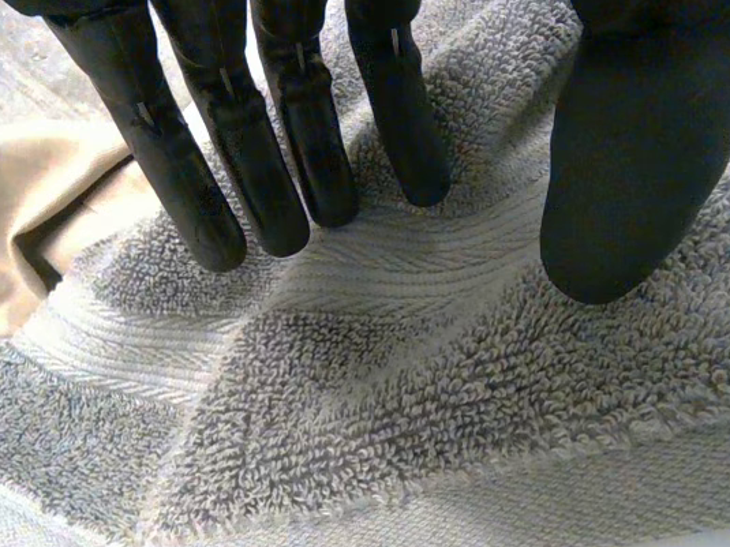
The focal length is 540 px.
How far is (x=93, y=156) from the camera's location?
0.254m

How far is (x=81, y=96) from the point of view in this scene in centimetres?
62.9

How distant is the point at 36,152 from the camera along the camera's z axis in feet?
0.876

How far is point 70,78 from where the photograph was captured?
24.40 inches

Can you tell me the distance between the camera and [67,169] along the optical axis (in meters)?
0.258

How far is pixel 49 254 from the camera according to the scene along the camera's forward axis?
10.32 inches

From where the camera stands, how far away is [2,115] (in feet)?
1.918

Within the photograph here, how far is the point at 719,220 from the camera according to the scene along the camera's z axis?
104 millimetres
